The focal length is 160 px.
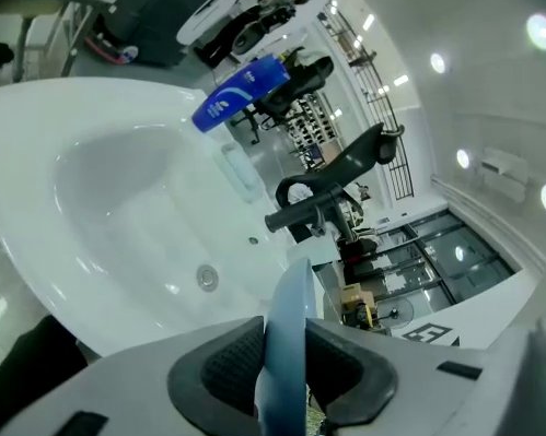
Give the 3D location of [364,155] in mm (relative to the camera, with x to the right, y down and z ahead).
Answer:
(521, -369, 863)

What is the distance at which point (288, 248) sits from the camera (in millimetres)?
424

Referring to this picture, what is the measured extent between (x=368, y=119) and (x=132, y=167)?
18.138 feet

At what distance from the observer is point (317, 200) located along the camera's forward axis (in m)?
0.340

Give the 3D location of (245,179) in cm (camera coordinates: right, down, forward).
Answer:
(-5.5, -7.8, 33.3)

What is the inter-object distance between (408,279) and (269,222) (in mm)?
4433

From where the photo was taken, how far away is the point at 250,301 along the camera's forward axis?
38.4 centimetres

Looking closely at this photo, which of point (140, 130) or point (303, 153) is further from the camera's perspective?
point (303, 153)

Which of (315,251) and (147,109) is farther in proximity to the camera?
(315,251)

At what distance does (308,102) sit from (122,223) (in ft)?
17.115

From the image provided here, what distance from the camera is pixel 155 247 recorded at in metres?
0.247

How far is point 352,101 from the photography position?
389.6 cm

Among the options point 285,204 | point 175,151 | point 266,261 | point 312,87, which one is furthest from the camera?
point 312,87

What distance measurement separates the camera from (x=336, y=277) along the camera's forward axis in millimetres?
3339

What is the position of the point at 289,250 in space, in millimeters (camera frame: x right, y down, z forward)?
(42, 83, 414)

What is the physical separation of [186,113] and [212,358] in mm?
358

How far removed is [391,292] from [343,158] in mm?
3823

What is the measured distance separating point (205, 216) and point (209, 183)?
0.069 m

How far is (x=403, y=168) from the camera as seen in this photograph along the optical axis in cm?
442.3

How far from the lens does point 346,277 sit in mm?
3886

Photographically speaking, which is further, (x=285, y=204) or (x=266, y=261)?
(x=285, y=204)

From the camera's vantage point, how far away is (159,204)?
0.888 feet

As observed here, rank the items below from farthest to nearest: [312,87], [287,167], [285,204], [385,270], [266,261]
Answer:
[385,270]
[287,167]
[312,87]
[285,204]
[266,261]
